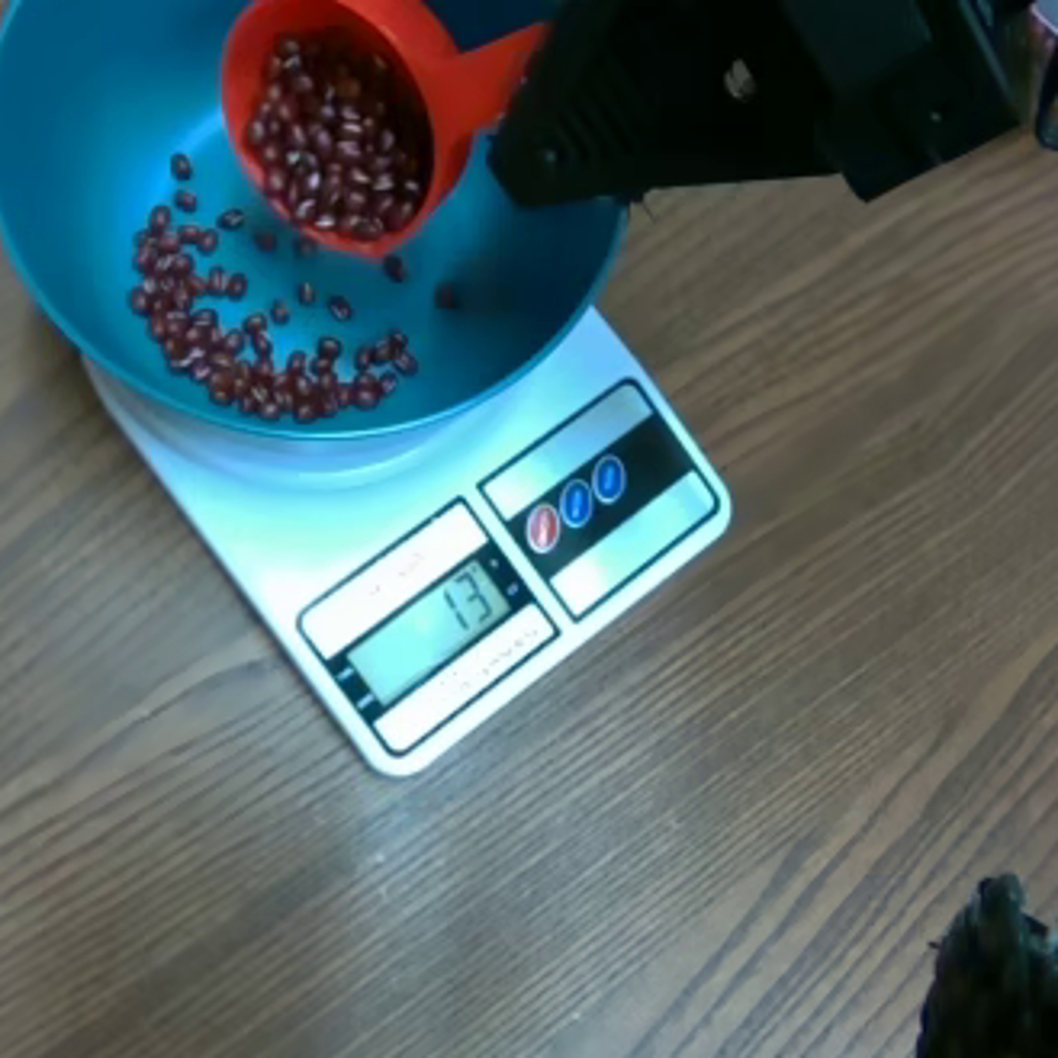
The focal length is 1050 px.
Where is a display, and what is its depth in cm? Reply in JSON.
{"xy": [448, 615], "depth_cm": 33.0}
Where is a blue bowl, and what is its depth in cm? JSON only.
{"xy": [101, 91], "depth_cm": 29.6}
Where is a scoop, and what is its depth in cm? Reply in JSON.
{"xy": [464, 82], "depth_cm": 23.0}
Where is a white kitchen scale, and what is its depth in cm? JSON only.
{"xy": [435, 551], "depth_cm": 33.1}
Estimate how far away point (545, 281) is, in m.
0.31
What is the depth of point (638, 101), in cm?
21.3
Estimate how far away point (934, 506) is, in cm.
38.3
